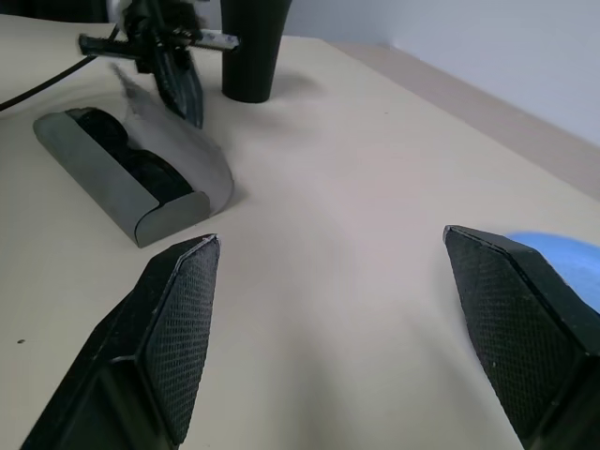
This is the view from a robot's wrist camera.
Estimate depth: pixel column 110, row 178. Answer in cm.
=> 24.8 centimeters.
Tell me how far into the scene pixel column 368, row 40 sits, measured from the camera. Answer in cm.
=> 81.0 centimeters.
Please identify which of pixel column 520, row 325 and pixel column 210, row 250 is nearest the camera.
=> Pixel column 520, row 325.
